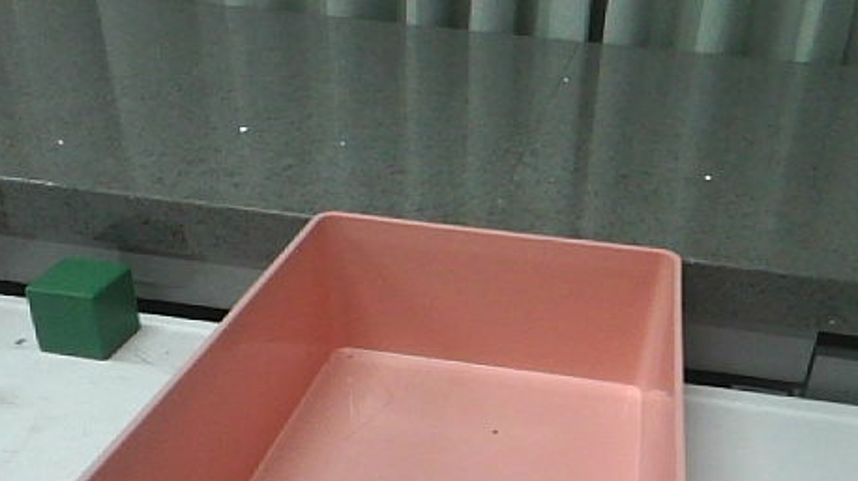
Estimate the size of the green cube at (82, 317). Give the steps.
Physical size ≈ 6.8 cm
Endpoints: (82, 259), (82, 356)
Size in the image = 356 - 259 = 97 px
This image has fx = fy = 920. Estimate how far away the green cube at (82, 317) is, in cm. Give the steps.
Distance = focal length * physical size / size in the image = 920 * 6.8 / 97 = 64.5 cm
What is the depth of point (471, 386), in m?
0.617
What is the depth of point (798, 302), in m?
0.600
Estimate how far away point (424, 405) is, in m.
0.594
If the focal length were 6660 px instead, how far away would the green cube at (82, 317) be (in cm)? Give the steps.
Distance = focal length * physical size / size in the image = 6660 * 6.8 / 97 = 466.9 cm
